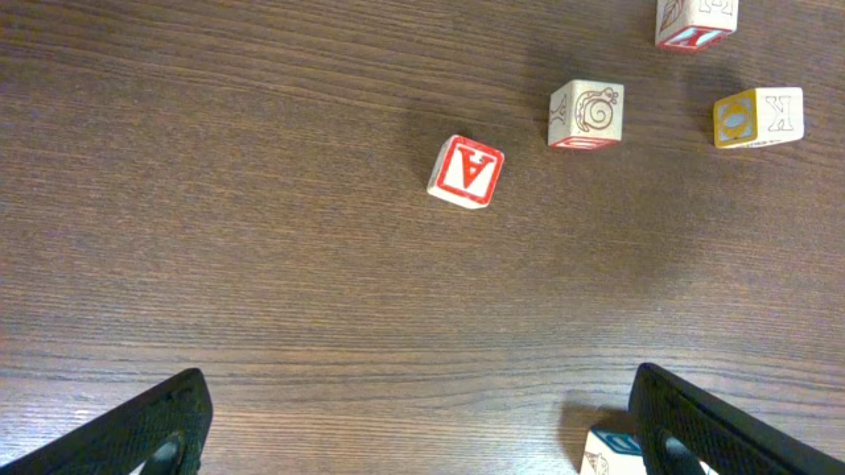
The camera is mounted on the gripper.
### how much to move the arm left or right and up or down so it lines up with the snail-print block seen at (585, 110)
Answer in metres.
0.089 right; 0.033 up

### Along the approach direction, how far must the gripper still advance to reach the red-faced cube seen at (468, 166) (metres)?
0.146

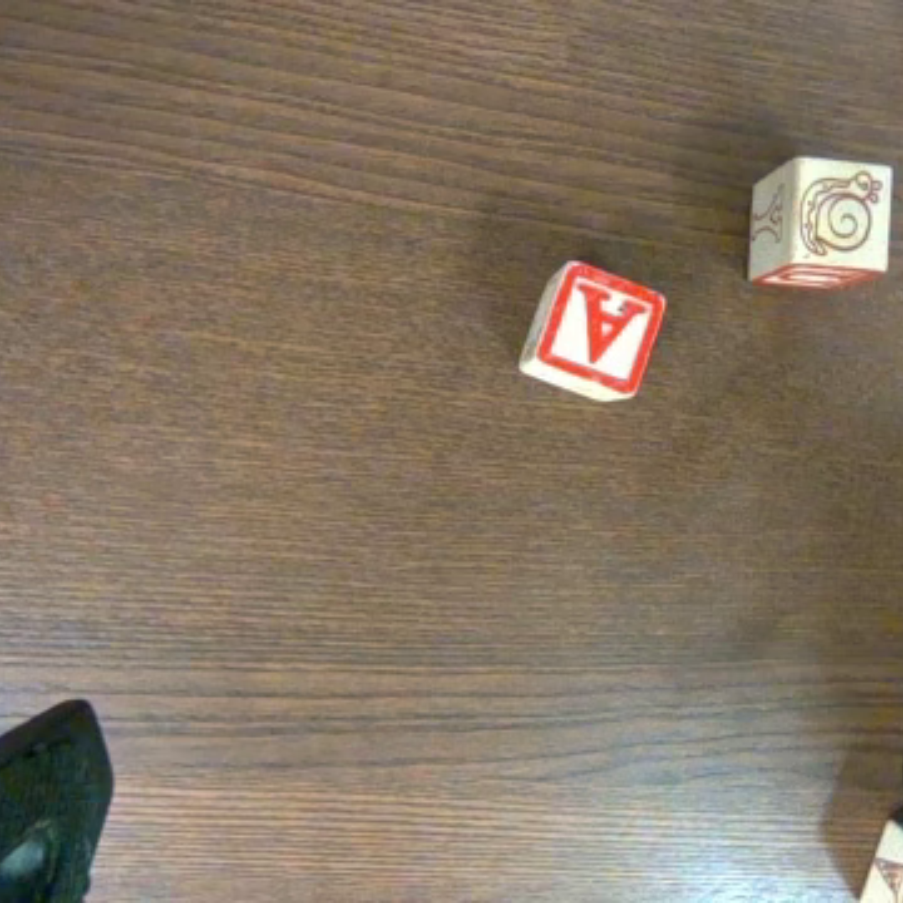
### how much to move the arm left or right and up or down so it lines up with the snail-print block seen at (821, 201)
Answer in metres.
0.089 right; 0.034 up

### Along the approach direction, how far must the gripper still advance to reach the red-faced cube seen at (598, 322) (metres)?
0.146

